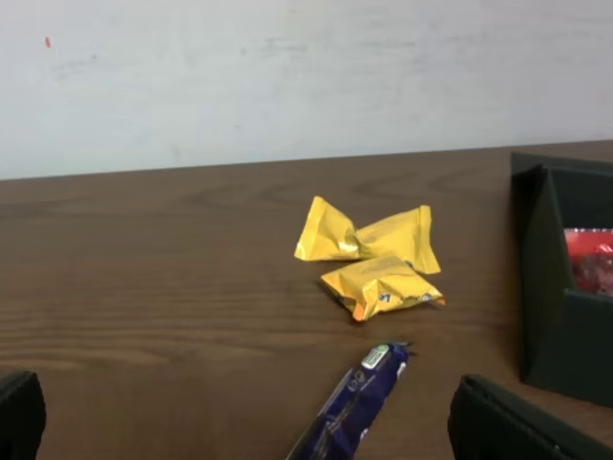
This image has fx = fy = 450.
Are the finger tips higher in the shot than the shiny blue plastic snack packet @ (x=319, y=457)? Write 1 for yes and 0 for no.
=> 1
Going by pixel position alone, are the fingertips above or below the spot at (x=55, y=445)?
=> above
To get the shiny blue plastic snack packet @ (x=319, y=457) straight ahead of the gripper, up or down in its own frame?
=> down
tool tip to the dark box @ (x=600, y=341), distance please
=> 0.245 m
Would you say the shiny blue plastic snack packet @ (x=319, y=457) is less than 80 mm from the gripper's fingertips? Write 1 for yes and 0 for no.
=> 0
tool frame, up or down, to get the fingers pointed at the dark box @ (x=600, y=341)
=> down
